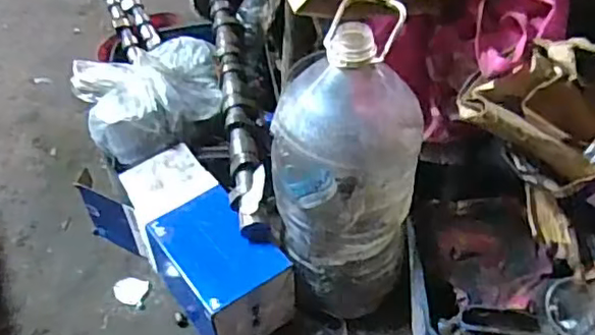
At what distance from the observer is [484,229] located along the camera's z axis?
2.627 feet

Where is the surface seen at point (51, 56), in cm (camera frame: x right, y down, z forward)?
(-56.1, -25.3, 138.5)

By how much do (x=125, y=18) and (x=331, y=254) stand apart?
659 mm

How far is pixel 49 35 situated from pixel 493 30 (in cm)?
107.4

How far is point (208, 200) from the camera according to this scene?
2.854 ft

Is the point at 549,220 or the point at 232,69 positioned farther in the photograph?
the point at 232,69

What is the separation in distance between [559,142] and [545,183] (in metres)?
0.068

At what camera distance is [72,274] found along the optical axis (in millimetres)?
955

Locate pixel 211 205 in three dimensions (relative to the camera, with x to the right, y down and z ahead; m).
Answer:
(-0.121, 0.052, 0.865)

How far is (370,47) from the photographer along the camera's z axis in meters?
0.637

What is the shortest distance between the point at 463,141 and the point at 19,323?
684 mm

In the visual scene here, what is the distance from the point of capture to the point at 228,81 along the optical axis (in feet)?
3.262

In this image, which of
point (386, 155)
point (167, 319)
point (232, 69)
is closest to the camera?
point (386, 155)

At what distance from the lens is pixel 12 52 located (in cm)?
137.3

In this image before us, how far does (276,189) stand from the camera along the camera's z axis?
76.4 centimetres

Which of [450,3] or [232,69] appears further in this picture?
[232,69]

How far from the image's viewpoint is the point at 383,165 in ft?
2.210

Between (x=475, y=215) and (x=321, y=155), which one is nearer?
(x=321, y=155)

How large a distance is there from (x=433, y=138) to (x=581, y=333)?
0.273m

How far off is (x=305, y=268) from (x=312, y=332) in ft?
0.332

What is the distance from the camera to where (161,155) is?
35.39 inches

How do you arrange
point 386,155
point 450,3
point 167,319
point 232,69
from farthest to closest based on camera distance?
point 232,69
point 167,319
point 450,3
point 386,155

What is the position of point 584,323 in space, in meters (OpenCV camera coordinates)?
(0.312, 0.170, 0.705)
